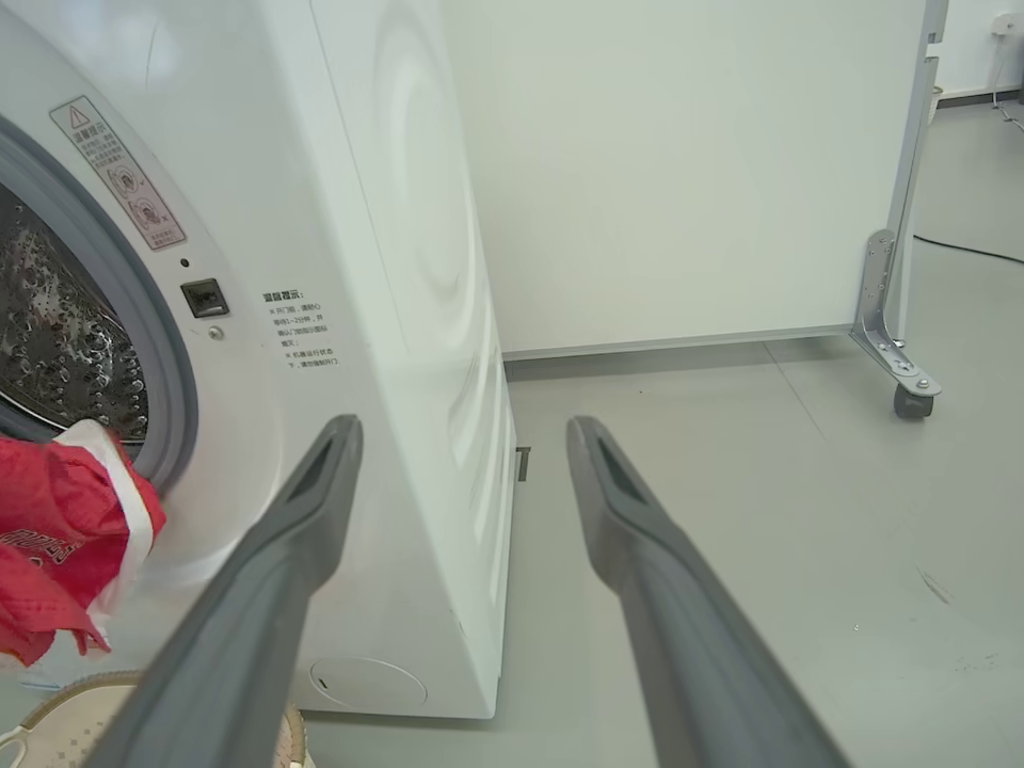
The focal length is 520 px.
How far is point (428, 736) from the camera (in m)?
0.532
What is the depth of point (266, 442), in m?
0.350
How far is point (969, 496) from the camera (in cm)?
61.9
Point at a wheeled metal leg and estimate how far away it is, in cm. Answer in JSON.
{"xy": [920, 387], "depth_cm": 72.0}
